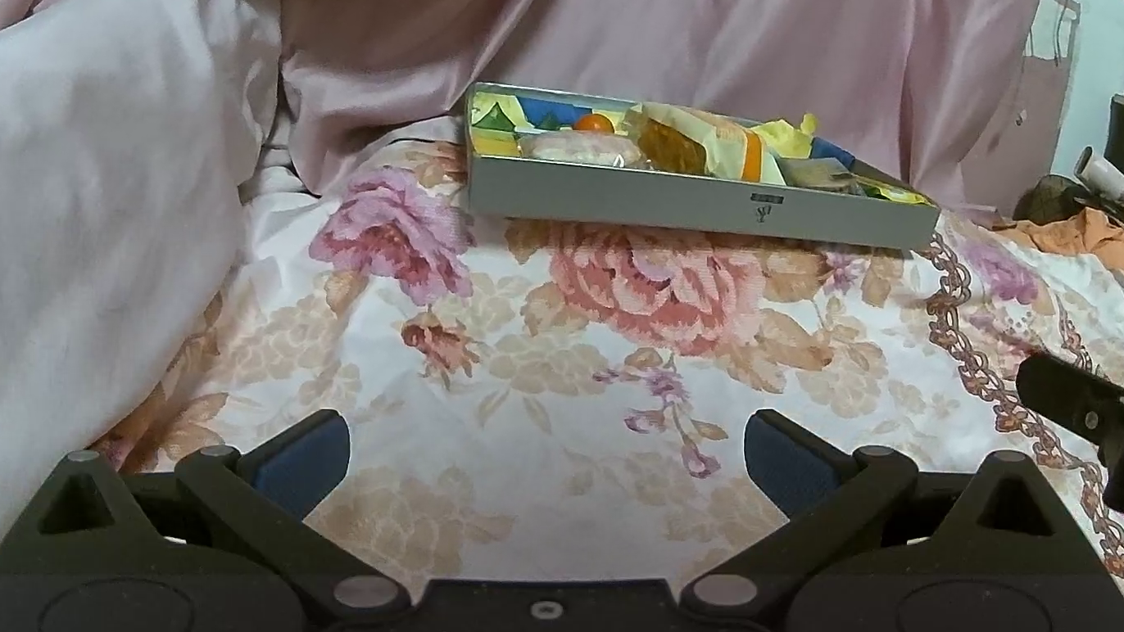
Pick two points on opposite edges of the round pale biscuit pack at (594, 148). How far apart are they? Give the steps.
Physical span ≈ 7.9 cm
Endpoints: (518, 143), (639, 152)
Span in the image = √((639 - 518)² + (152 - 143)²) = 121 px
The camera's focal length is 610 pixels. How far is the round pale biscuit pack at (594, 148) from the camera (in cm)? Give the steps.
Depth = focal length · physical span / span in the image = 610 · 7.9 / 121 = 39.8 cm
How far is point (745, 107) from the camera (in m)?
0.675
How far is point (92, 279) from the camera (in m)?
0.185
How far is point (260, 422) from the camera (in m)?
0.266
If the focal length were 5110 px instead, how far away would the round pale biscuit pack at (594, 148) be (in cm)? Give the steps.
Depth = focal length · physical span / span in the image = 5110 · 7.9 / 121 = 333.6 cm
